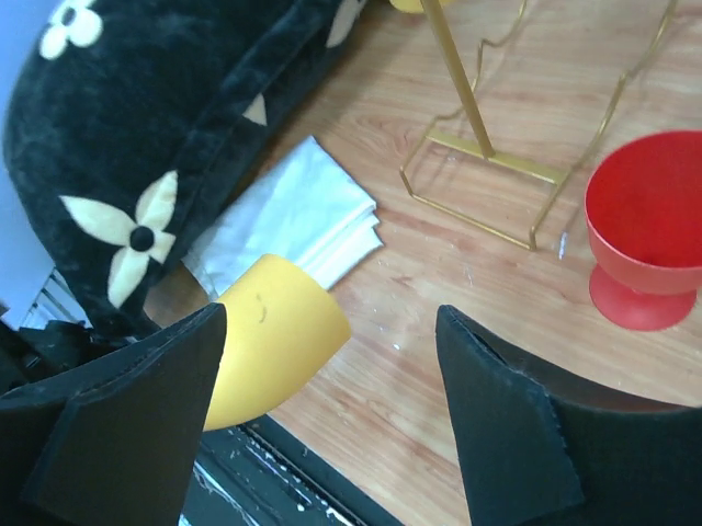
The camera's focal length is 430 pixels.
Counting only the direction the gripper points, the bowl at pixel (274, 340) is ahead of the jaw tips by 3.9 centimetres.
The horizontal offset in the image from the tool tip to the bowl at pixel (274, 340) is 3.4 centimetres to the left.
